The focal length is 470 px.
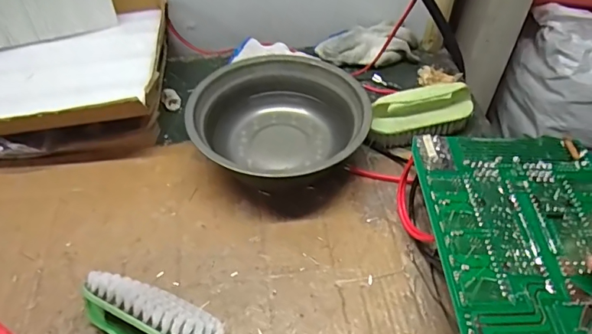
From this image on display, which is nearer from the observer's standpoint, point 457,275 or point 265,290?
point 457,275

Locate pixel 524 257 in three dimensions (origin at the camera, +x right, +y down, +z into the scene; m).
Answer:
(0.187, 0.074, 0.382)

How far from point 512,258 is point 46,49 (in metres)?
0.551

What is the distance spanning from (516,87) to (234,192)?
2.275 ft

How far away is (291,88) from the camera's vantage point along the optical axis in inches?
21.21

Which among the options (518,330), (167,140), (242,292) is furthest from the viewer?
(167,140)

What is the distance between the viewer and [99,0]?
56.1 cm

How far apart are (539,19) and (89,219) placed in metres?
0.810

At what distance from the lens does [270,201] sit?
0.481 metres

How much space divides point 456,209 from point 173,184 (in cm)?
28.7

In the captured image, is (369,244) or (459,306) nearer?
(459,306)

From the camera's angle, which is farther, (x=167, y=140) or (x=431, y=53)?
(x=431, y=53)

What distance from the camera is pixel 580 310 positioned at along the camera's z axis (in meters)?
0.358

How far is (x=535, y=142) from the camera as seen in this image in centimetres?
46.0

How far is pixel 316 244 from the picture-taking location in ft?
1.466

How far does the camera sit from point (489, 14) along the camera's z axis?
75.9 cm

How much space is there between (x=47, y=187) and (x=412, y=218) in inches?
14.94

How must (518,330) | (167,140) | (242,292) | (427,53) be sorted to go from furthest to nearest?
(427,53)
(167,140)
(242,292)
(518,330)

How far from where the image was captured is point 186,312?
377mm

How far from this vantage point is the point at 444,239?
1.254ft

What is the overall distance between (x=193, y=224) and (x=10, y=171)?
214 millimetres

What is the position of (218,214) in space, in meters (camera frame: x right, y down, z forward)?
(-0.079, 0.048, 0.472)

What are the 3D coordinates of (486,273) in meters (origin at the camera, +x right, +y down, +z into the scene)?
(0.151, 0.084, 0.368)
